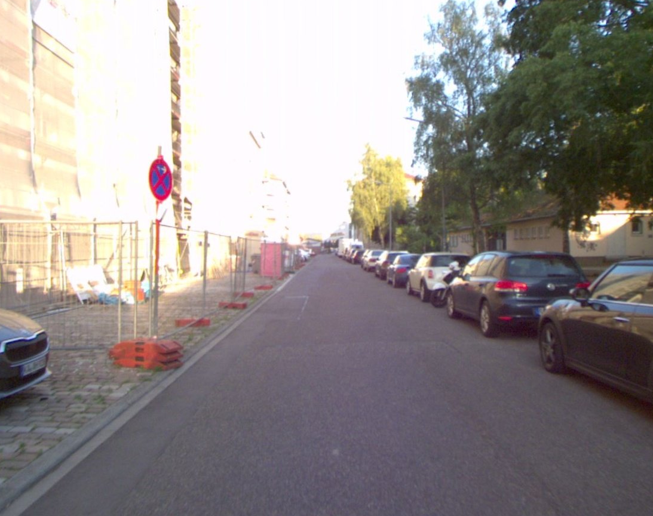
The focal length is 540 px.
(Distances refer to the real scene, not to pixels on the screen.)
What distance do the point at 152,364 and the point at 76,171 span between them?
1129 centimetres

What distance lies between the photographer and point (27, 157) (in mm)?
13443

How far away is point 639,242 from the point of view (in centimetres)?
3327

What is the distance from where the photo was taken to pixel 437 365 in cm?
751

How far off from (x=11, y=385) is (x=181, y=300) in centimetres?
1231

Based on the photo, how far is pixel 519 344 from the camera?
30.1 ft

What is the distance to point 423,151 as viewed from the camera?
33.1 meters

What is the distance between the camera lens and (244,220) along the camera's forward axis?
47.9 metres

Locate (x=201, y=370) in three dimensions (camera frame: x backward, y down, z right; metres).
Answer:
(-7.74, 1.61, -1.79)

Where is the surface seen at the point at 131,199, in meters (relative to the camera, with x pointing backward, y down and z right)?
(-24.50, -2.64, -8.84)

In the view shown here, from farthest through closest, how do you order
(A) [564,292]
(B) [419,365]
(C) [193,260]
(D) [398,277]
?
1. (C) [193,260]
2. (D) [398,277]
3. (A) [564,292]
4. (B) [419,365]

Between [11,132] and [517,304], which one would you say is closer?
[517,304]

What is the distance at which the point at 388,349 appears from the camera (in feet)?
29.0

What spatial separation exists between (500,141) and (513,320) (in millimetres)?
9543

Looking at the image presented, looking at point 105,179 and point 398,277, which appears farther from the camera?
point 398,277

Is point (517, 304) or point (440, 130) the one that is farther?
point (440, 130)

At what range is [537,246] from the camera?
1518 inches

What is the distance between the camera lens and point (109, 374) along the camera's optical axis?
293 inches

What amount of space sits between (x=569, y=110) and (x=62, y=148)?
15547mm

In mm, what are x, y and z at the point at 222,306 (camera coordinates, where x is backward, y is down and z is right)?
(-14872, 1327, -2852)

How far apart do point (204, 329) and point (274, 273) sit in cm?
1984

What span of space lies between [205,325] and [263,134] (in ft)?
219

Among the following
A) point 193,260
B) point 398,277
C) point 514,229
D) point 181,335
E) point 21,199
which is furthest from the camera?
point 514,229
